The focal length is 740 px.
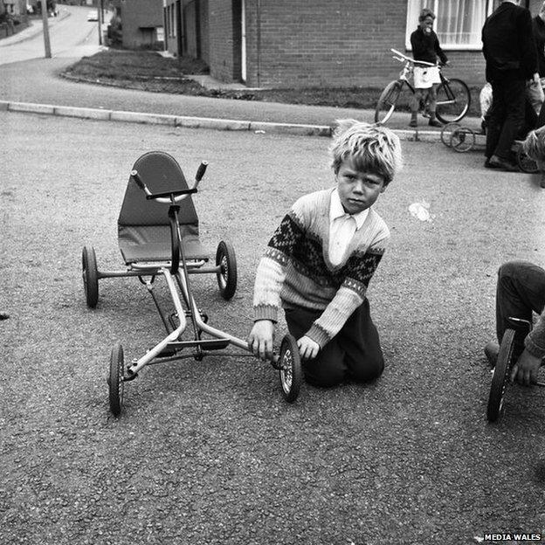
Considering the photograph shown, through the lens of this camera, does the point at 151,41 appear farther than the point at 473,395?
Yes

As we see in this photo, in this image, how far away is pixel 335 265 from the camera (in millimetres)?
3637

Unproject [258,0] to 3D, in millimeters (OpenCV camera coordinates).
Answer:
(-281, -5638, 15383)

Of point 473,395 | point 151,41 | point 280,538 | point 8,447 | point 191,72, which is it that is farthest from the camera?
point 151,41

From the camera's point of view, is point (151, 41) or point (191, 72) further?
point (151, 41)

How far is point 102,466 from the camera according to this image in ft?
9.58

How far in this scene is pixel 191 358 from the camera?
393 centimetres

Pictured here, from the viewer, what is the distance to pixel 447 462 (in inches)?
119

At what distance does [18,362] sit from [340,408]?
1.66m

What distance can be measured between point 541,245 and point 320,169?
10.7 ft

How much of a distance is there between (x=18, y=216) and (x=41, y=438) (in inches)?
146

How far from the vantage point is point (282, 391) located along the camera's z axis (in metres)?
3.50

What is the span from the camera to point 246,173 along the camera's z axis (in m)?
8.40

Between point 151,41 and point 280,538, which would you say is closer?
point 280,538

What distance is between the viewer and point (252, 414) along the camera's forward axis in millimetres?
3348

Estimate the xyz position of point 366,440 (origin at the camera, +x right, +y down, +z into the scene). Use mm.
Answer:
(401, 719, 3174)

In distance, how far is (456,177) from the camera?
8516mm

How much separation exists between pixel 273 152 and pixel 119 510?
749 centimetres

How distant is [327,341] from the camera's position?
356cm

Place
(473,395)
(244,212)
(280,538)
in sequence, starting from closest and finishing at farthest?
1. (280,538)
2. (473,395)
3. (244,212)

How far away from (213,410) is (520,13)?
6984 millimetres

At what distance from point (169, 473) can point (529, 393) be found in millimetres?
1801

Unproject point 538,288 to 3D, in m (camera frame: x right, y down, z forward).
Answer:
(1.27, 0.08, 3.54)
